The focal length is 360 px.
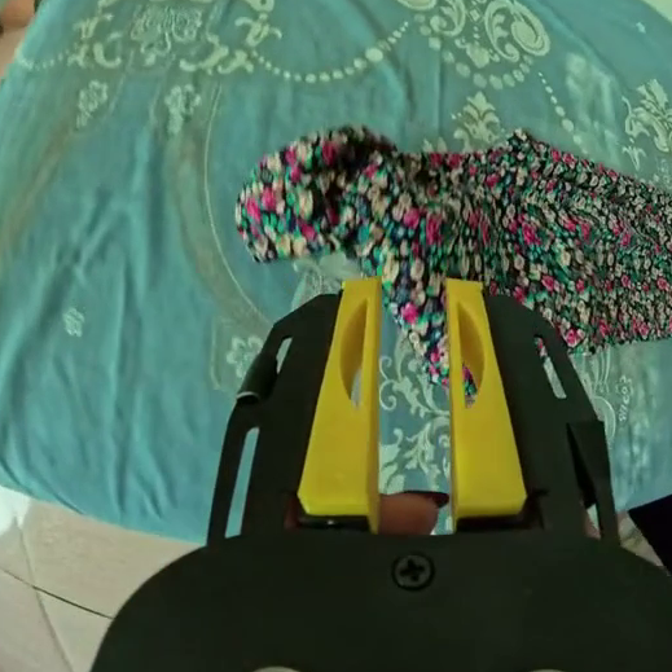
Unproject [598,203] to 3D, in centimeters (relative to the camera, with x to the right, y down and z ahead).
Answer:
(35.1, -17.7, 38.4)

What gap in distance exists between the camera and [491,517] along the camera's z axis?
0.06 meters

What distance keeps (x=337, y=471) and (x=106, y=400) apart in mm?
350

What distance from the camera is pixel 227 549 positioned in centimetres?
5.7

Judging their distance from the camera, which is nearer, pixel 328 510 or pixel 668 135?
pixel 328 510

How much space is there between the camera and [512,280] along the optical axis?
370 mm

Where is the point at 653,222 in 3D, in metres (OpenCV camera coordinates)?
(0.478, -0.168, 0.395)

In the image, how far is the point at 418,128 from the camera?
1.208ft

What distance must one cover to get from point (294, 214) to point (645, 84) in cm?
72.3

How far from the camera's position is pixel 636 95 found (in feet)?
1.33

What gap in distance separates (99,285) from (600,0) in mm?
983

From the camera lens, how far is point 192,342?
0.34m

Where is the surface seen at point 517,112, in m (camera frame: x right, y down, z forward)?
(0.230, -0.298, 0.382)

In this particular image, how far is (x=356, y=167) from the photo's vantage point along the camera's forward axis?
0.28 metres

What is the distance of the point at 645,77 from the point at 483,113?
0.45 m

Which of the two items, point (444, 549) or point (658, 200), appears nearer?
point (444, 549)

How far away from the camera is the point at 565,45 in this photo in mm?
390

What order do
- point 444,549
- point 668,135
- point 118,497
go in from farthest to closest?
point 668,135, point 118,497, point 444,549

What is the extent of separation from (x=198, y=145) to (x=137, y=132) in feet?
0.26

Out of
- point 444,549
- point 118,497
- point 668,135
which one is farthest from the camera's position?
point 668,135

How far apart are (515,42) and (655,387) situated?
0.58 meters

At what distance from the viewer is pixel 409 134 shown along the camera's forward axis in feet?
1.21
